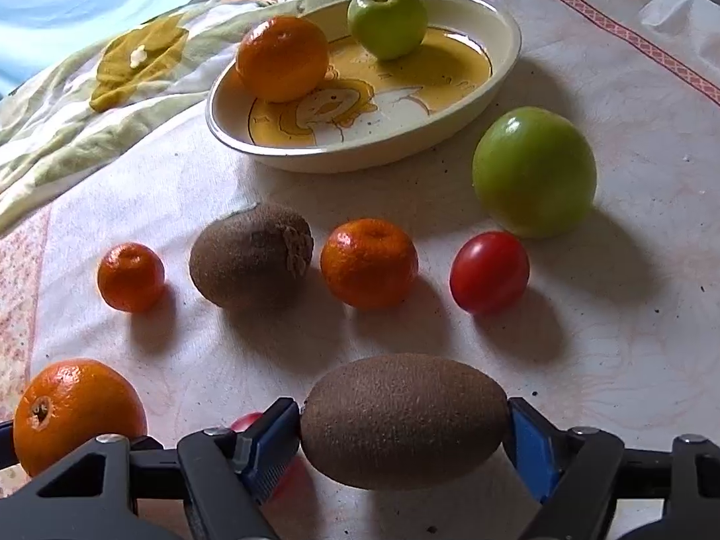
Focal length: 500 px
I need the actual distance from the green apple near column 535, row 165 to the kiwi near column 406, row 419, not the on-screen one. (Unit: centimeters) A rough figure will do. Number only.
12
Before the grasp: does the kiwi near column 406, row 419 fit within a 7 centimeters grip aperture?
Yep.
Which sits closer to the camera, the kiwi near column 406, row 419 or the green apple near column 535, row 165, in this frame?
kiwi
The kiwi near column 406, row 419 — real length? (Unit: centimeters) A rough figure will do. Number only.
5
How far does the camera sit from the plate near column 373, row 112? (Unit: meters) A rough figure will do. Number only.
0.29
